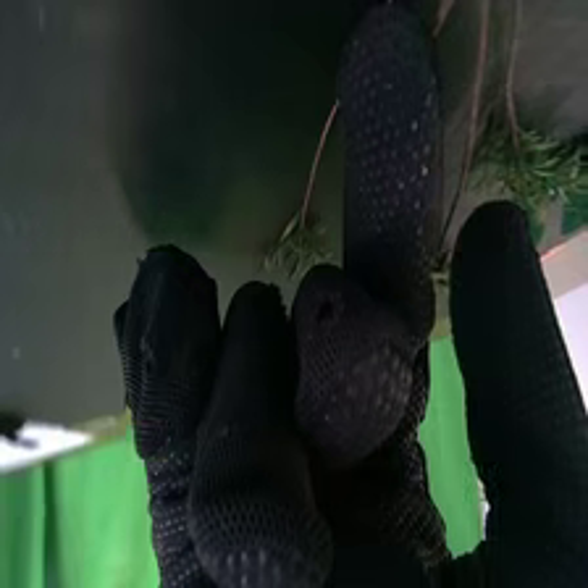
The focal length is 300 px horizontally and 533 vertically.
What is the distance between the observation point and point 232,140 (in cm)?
9.4

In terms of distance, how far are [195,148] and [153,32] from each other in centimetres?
2.6

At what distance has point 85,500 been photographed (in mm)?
1103

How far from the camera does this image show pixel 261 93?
0.085 m

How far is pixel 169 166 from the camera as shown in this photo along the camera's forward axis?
95 millimetres

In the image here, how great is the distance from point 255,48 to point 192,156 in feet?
0.102

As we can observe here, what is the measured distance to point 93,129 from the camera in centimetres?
8.1

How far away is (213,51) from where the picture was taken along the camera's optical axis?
0.243 ft

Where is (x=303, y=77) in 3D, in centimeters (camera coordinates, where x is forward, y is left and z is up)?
(8.5, -0.2, 3.5)

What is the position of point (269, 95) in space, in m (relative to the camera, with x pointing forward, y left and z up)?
(0.086, 0.008, 0.032)

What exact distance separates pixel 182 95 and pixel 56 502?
144.0 centimetres

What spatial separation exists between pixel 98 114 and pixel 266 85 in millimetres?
45

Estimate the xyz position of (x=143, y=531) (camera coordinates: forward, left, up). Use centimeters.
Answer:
(105.7, 55.2, -48.5)

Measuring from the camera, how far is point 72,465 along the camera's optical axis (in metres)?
1.126

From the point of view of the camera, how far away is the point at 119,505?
1.081 metres

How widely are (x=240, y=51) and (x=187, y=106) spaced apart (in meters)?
0.019

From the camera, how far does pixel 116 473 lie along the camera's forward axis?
1.099m
